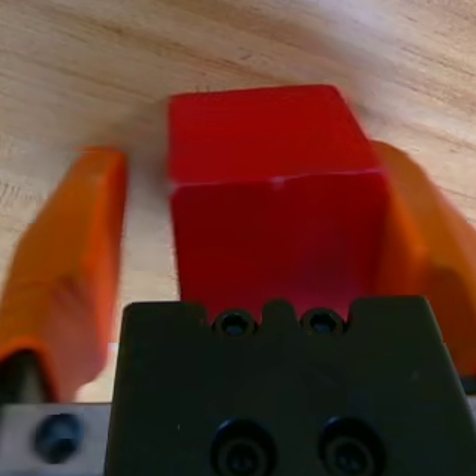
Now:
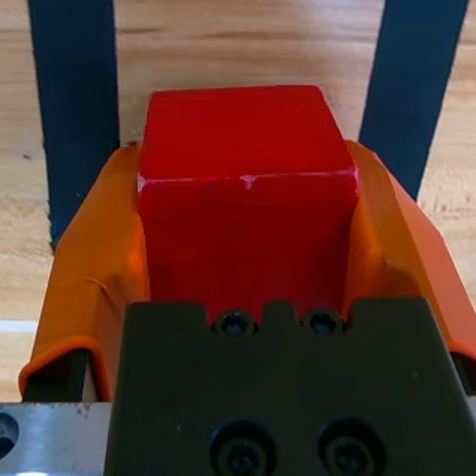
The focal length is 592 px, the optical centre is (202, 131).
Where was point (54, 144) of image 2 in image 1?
out of view
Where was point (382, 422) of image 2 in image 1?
on the gripper
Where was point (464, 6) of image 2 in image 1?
out of view
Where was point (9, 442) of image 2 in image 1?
on the gripper
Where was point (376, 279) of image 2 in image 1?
on the gripper
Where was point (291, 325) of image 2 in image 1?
on the gripper
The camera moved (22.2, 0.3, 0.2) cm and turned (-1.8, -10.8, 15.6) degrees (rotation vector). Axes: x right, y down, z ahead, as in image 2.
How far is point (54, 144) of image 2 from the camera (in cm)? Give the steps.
Match in image 1: out of view, so can't triangulate
Depth ≈ 15.3 cm
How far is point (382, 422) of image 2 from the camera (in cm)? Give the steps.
Match in image 1: it moves with the camera, so can't triangulate
Depth ≈ 6.0 cm
